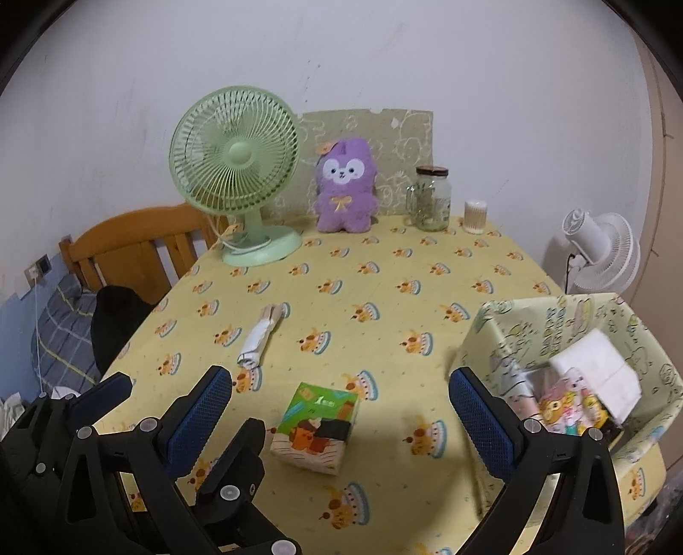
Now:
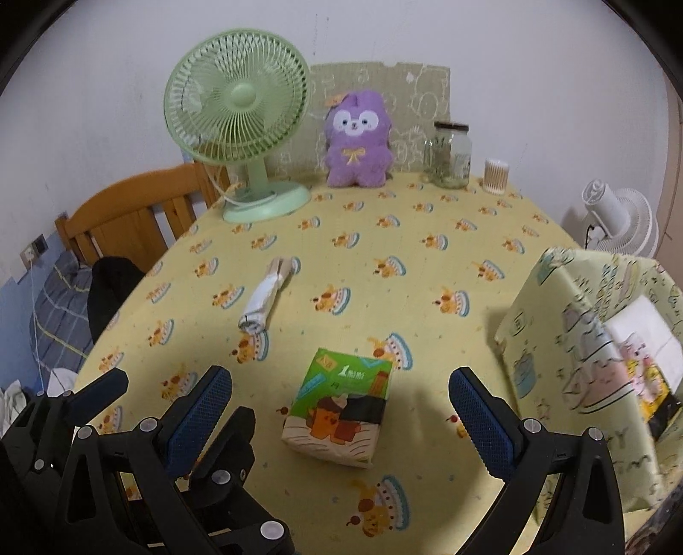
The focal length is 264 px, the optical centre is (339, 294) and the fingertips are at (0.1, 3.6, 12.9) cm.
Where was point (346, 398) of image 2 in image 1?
[320, 421]
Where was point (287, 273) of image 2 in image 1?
[278, 317]
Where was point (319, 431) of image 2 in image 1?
[298, 445]
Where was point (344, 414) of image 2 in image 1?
[318, 432]
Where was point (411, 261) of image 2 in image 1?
[385, 306]
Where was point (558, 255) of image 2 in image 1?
[494, 307]
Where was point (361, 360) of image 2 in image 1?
[333, 392]
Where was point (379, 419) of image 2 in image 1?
[345, 438]
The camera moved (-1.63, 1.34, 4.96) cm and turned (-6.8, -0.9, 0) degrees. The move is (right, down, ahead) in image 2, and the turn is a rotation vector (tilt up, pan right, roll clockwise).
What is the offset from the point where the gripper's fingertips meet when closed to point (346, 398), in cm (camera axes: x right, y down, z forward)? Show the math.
Same point in image 1: (320, 421)
Lens distortion: too large to triangulate
Depth ≈ 14.9 cm
Right of the camera ≈ 0.4 cm
Down from the camera ≈ 6.2 cm
Offset = (right, down, depth) - fingertips = (0.4, 6.2, 14.9) - (0.1, 3.6, 12.9) = (0.3, 2.6, 2.0) cm
Is that point where the fingertips would close? no
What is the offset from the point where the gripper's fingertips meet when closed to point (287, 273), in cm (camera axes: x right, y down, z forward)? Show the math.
Same point in image 1: (278, 317)
Lens distortion: too large to triangulate
Depth ≈ 26.7 cm
Right of the camera ≈ -5.4 cm
Down from the camera ≈ -2.2 cm
Offset = (right, down, depth) - fingertips = (-5.4, -2.2, 26.7) - (0.1, 3.6, 12.9) = (-5.5, -5.8, 13.8) cm
Is that point where the fingertips would close? no
